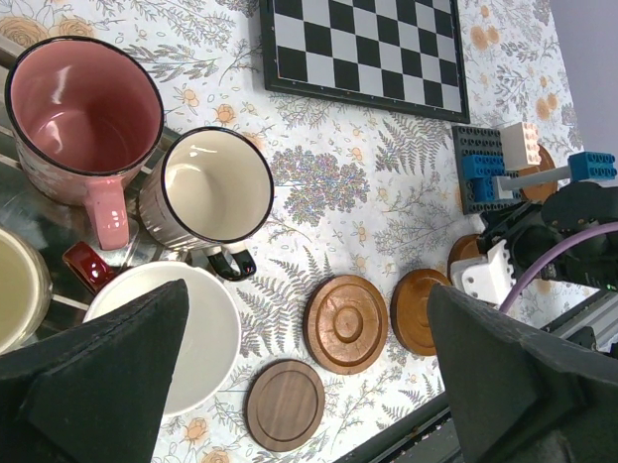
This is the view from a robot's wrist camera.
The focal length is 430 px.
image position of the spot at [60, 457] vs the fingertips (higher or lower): Lower.
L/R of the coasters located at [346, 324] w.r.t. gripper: Right.
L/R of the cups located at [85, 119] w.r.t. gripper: Left.
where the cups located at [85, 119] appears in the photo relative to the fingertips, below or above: Above.
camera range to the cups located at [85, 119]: 0.353 meters.
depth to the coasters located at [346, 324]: 0.476 meters.
